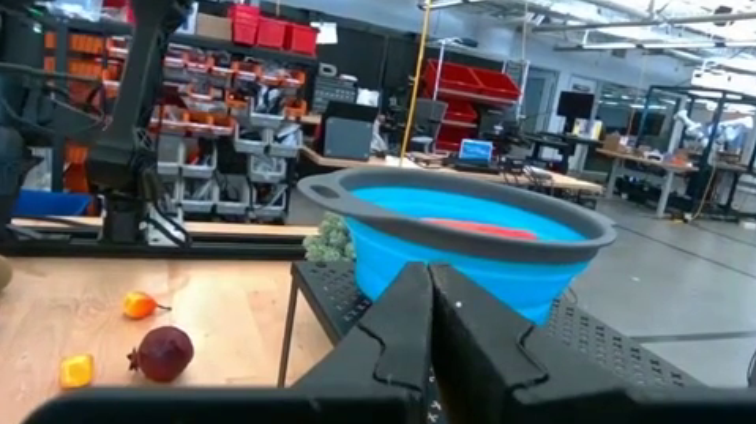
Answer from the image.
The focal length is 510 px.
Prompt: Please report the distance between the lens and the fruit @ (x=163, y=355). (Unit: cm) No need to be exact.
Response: 45 cm

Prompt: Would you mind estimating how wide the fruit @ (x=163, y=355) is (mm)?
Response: 45 mm

